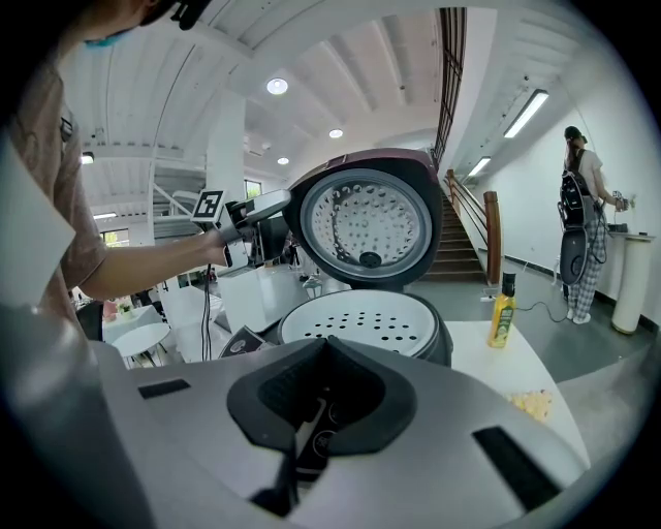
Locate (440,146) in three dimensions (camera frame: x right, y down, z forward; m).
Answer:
(3.151, -3.353, 3.324)

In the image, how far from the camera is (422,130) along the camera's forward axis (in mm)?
4398

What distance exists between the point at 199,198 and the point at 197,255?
0.331 feet

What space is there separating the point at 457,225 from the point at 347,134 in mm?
6130

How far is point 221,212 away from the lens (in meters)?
0.211

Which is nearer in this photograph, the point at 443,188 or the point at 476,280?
the point at 476,280

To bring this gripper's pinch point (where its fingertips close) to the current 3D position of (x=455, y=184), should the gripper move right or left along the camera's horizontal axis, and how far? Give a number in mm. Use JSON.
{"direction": "right", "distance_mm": 2944}

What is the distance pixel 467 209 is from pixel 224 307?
160.88 inches

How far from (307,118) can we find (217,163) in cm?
631.0

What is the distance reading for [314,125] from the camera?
535.0cm

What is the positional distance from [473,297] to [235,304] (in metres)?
2.519

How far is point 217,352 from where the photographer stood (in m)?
1.233

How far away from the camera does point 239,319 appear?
3.686 ft

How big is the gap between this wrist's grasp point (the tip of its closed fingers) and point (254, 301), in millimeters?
1298

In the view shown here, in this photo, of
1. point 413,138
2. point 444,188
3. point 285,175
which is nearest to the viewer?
point 444,188

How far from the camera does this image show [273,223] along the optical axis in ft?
0.929

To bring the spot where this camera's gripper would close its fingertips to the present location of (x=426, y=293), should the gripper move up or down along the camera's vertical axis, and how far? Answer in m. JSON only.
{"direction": "down", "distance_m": 0.359}

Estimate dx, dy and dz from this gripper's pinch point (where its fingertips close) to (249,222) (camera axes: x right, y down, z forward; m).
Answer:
(-0.125, -0.118, 0.126)

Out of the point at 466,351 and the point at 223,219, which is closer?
the point at 223,219

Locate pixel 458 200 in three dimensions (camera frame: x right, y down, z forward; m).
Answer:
(3.078, -1.495, 3.028)

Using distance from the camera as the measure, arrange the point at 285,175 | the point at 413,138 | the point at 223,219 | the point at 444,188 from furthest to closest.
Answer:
the point at 285,175 → the point at 413,138 → the point at 444,188 → the point at 223,219

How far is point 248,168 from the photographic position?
623.6 cm

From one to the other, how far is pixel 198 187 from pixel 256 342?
207.3cm

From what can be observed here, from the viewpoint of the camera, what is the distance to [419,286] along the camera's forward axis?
2110 mm

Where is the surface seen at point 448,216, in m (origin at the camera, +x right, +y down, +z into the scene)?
(2.708, -1.062, 3.022)

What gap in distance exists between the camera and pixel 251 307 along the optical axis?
3.895 feet

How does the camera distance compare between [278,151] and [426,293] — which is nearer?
[426,293]
